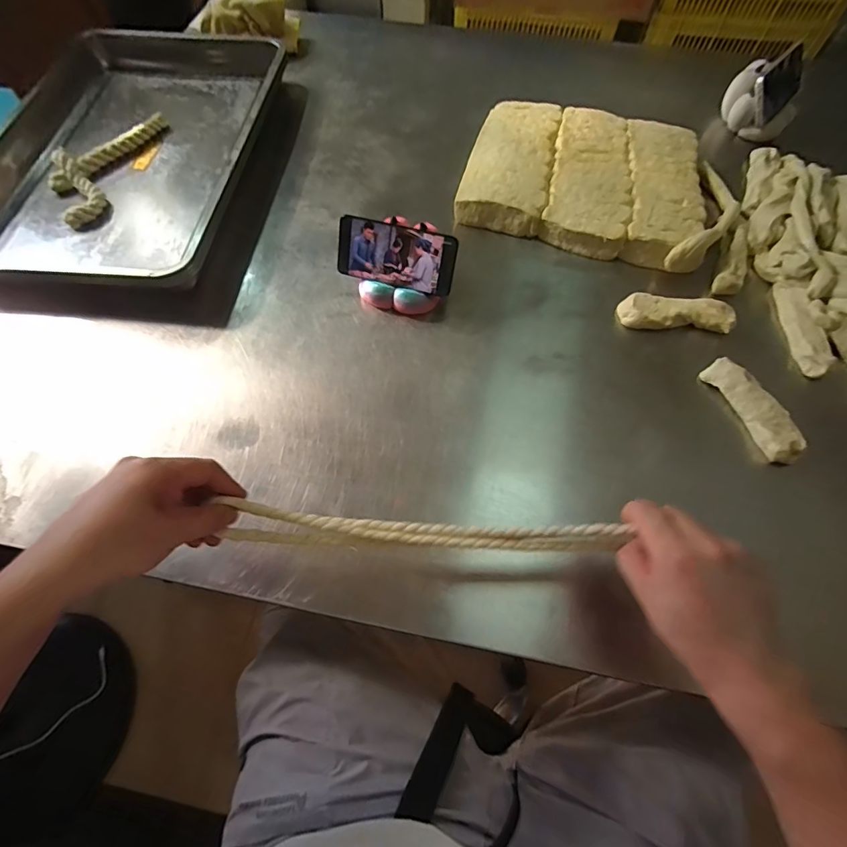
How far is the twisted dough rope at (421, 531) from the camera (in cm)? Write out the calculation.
Edges: (219, 504), (631, 533)
Physical size across the line of sight ≈ 36.3 cm
Size in pixels = sqrt((631 - 219)^2 + (533 - 504)^2) = 413 px
Focal length ≈ 450 px
Distance = focal length * physical size / size in pixels = 450 * 36.3 / 413 = 39.6 cm
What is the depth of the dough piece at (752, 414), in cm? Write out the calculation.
Edges: (714, 361), (796, 460)
Physical size across the line of sight ≈ 15.1 cm
Size in pixels = sqrt((796 - 714)^2 + (460 - 361)^2) = 129 px
Distance = focal length * physical size / size in pixels = 450 * 15.1 / 129 = 52.7 cm
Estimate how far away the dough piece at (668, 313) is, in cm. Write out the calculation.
Edges: (615, 310), (736, 316)
Physical size across the line of sight ≈ 16.1 cm
Size in pixels = sqrt((736 - 615)^2 + (316 - 310)^2) = 121 px
Distance = focal length * physical size / size in pixels = 450 * 16.1 / 121 = 59.9 cm
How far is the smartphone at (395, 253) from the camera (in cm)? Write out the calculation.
Edges: (338, 244), (455, 265)
Physical size across the line of sight ≈ 15.7 cm
Size in pixels = sqrt((455 - 338)^2 + (265 - 244)^2) = 119 px
Distance = focal length * physical size / size in pixels = 450 * 15.7 / 119 = 59.4 cm
